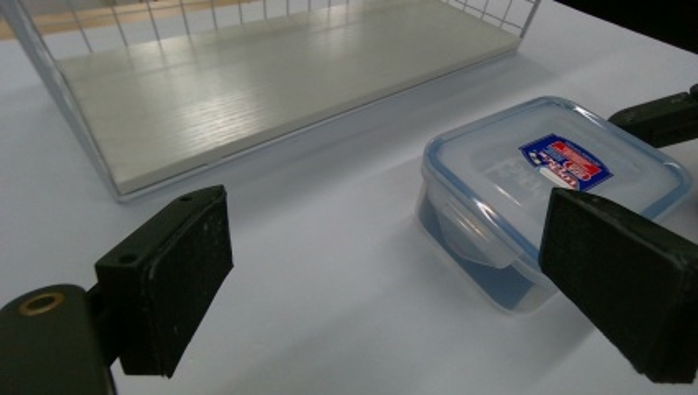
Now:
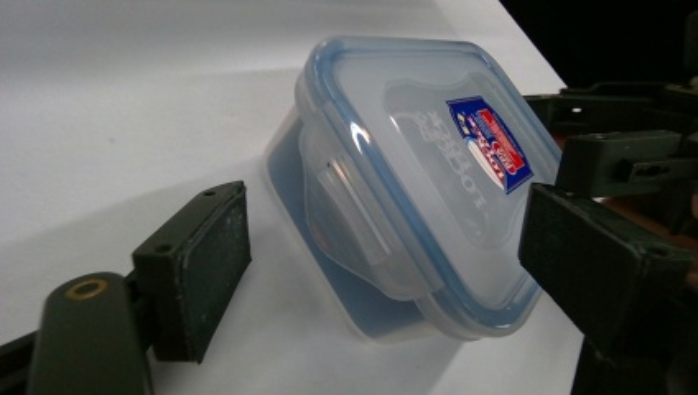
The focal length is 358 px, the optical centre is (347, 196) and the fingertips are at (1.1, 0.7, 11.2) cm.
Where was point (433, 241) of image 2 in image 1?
[513, 229]
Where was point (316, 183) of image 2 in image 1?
[444, 217]
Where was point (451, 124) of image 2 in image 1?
[524, 161]
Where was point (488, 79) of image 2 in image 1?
[563, 118]
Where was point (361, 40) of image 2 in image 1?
[453, 132]
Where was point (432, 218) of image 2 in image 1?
[511, 217]
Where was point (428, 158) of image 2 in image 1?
[508, 186]
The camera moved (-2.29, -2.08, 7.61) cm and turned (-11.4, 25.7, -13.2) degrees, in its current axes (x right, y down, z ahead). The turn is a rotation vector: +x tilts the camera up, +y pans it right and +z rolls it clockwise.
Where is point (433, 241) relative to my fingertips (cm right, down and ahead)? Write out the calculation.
Match in image 1: (513, 229)
Lens distortion: small
Corrected for the turn = (513, 229) rotated by (11.4, -25.7, 13.2) degrees = (340, 173)
Shift in x = 340 - 433 = -93 px
Pixels from centre = 340 - 347 = -7 px
Depth = (focal length * move right - pixels from centre * move ahead) / shift = (358 * (-2.29) - (-7) * 7.61) / (-93) = (-819.82 - (-53.27)) / (-93) = -766.55 / (-93) = 8.2 cm
Right of the camera = (x - centre x) * depth / focal length = (433 - 347) * 8.2 / 358 = 2.0 cm
Down from the camera = (y - centre y) * depth / focal length = (241 - 196) * 8.2 / 358 = 1.0 cm
From the fingertips = (right, down, depth) - fingertips = (2.0, 1.0, 8.2) - (1.1, 0.7, 11.2) = (0.9, 0.3, -3.0) cm
Between the fingers? maybe
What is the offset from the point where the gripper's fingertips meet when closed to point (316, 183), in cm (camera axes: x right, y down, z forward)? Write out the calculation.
Match in image 1: (444, 217)
Lens distortion: small
Corrected for the turn = (444, 217) rotated by (11.4, -25.7, 13.2) degrees = (282, 148)
Shift in y = 148 - 183 = -35 px
Pixels from centre = 148 - 196 = -48 px
Depth = (focal length * move down - pixels from centre * move ahead) / shift = (358 * (-2.08) - (-48) * 7.61) / (-35) = (-744.64 - (-365.28)) / (-35) = -379.36 / (-35) = 10.8 cm
Right of the camera = (x - centre x) * depth / focal length = (316 - 347) * 10.8 / 358 = -0.9 cm
Down from the camera = (y - centre y) * depth / focal length = (183 - 196) * 10.8 / 358 = -0.4 cm
From the fingertips = (right, down, depth) - fingertips = (-0.9, -0.4, 10.8) - (1.1, 0.7, 11.2) = (-2.0, -1.1, -0.4) cm
Between the fingers? maybe
